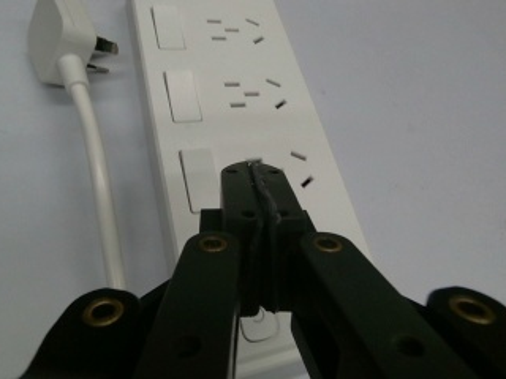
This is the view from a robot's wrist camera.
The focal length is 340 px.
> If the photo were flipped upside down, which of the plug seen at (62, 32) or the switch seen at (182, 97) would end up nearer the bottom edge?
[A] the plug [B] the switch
[A]
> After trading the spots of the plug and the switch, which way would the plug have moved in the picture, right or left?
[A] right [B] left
[A]
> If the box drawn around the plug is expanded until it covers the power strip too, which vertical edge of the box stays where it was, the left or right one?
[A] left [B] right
[A]
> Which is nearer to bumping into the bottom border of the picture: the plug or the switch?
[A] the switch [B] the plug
[A]
